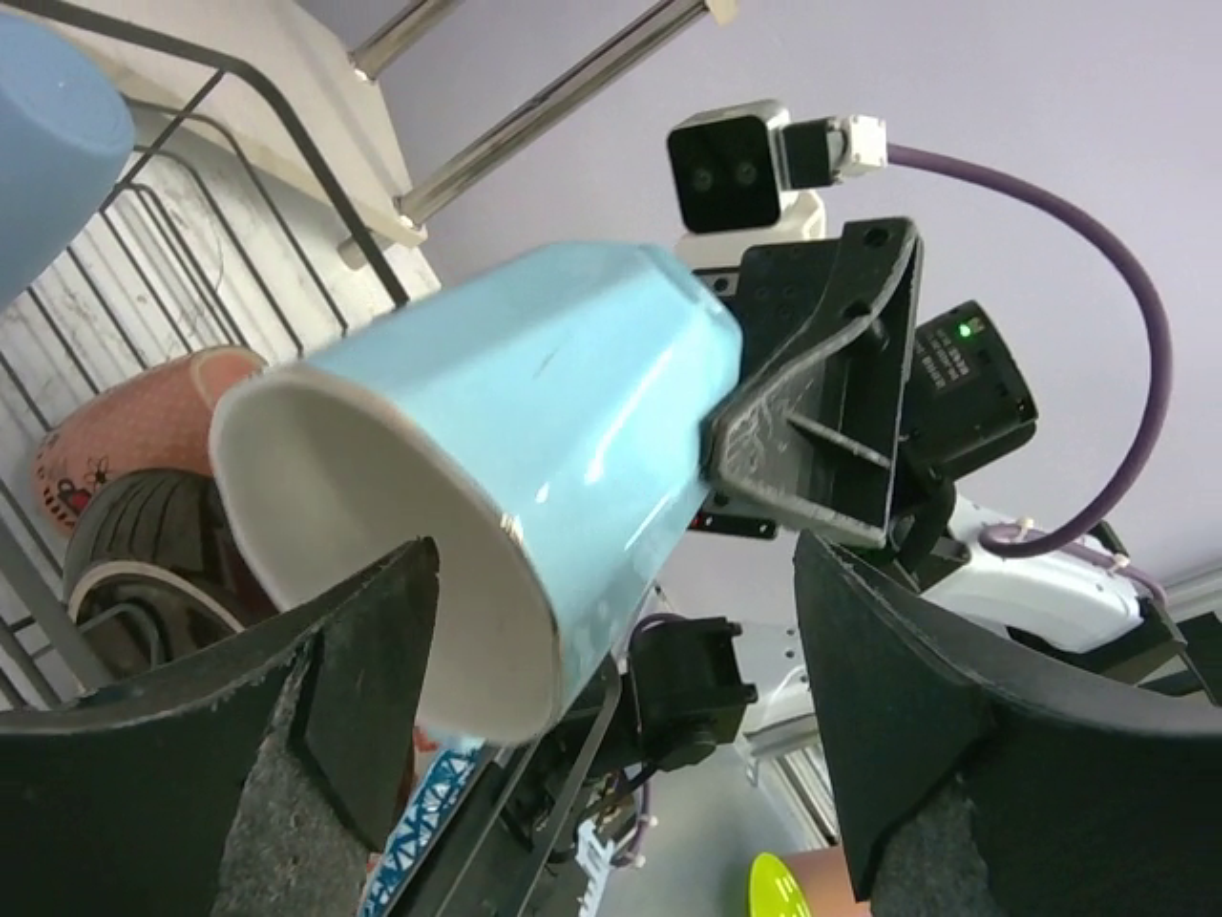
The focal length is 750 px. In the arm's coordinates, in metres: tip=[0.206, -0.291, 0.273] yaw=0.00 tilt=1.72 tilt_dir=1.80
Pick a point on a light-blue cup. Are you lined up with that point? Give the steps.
Light-blue cup: pixel (510, 419)
Where the gripper would land if it went straight down: (613, 555)
Gap right in the image ~ -0.040 m
Gap up in the image ~ -0.009 m (as if seen from straight overhead; perspective puts the point's pixel above the landing spot)
Image right, in the arm's axes = (cos(yaw), sin(yaw)) = (cos(0.00), sin(0.00)) = (1.000, 0.000)
Image up, in the arm's axes = (-sin(yaw), cos(yaw)) = (0.000, 1.000)
Move = gap right * image right + gap up * image up = -0.040 * (1.000, 0.000) + (-0.009) * (0.000, 1.000) = (-0.040, -0.009) m
Target = tip + move = (0.206, -0.291) + (-0.040, -0.009) = (0.166, -0.300) m
Distance to move = sqrt((-0.040)**2 + (-0.009)**2) = 0.041 m
Lined up (within 0.02 m)? 0.041 >= 0.02, so no
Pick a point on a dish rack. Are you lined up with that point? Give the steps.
Dish rack: pixel (201, 253)
Where the gripper would land if it went straight down: (613, 555)
Gap right in the image ~ -0.105 m
Gap up in the image ~ 0.343 m
Image right, in the arm's axes = (cos(yaw), sin(yaw)) = (cos(0.00), sin(0.00)) = (1.000, 0.000)
Image up, in the arm's axes = (-sin(yaw), cos(yaw)) = (0.000, 1.000)
Move = gap right * image right + gap up * image up = -0.105 * (1.000, 0.000) + 0.343 * (0.000, 1.000) = (-0.105, 0.343) m
Target = tip + move = (0.206, -0.291) + (-0.105, 0.343) = (0.101, 0.052) m
Distance to move = sqrt((-0.105)**2 + 0.343**2) = 0.359 m
Lined up (within 0.02 m)? 0.359 >= 0.02, so no
